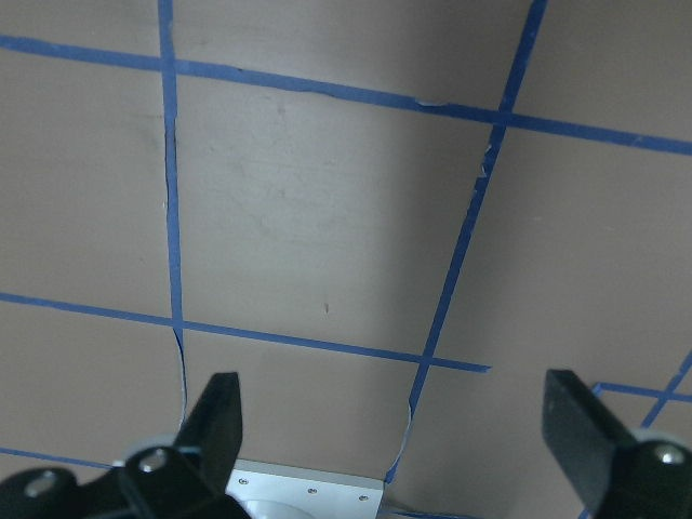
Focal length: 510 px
point x=358, y=262 or point x=492, y=400 nearer camera:
point x=358, y=262
Distance (point x=358, y=262, point x=474, y=417) (centimeters):
22.0
camera range to point x=290, y=233 (centimeters):
41.4
measured distance point x=290, y=233 to point x=492, y=400 (centimeters):
26.6
distance from point x=354, y=353 to point x=109, y=421 (centimeters):
28.7
point x=109, y=421 depth estimate (centimeters):
54.7
viewer distance to point x=354, y=353 (centimeters):
47.9
